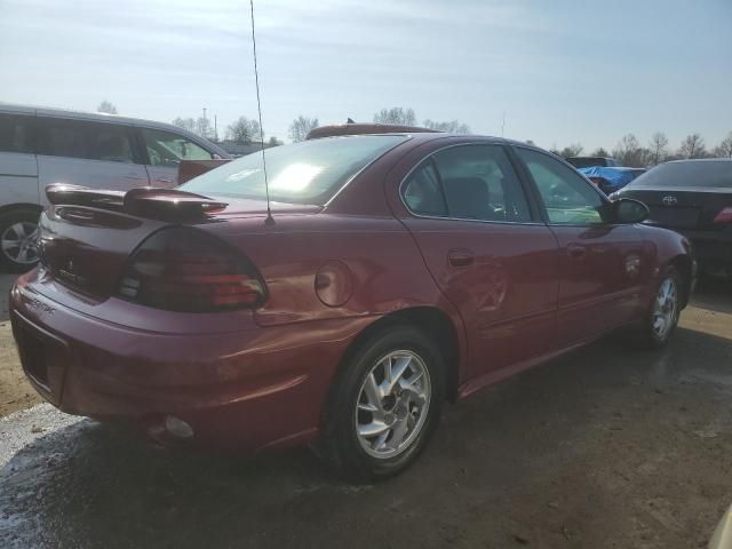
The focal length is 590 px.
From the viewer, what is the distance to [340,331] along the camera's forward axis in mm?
2180

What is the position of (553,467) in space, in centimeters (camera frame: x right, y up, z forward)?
(86, -88, 273)

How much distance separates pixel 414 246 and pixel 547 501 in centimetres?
118

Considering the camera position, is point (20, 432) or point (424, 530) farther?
point (20, 432)

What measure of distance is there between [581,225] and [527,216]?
1.74 feet

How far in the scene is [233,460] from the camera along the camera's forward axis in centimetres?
268

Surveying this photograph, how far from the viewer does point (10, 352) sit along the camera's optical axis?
12.7 ft

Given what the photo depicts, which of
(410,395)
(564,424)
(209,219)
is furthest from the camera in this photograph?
(564,424)

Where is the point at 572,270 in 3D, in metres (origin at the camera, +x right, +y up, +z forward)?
(1.17, 0.02, 3.36)

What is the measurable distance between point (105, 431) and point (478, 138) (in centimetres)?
241

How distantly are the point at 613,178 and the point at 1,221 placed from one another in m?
14.2

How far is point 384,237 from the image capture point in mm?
2395

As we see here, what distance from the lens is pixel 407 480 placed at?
8.45 ft

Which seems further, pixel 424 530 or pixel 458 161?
pixel 458 161

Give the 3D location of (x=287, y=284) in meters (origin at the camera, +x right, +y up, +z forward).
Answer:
(-0.27, -0.03, 2.05)

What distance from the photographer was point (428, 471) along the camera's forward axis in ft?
8.73

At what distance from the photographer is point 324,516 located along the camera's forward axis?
229 centimetres

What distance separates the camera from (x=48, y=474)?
253 cm

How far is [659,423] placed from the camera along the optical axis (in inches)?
127

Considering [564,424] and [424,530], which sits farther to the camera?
[564,424]

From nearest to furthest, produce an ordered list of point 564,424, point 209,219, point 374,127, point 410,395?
point 209,219 < point 410,395 < point 564,424 < point 374,127

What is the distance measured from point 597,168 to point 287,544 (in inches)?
657

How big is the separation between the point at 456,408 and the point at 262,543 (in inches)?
61.4
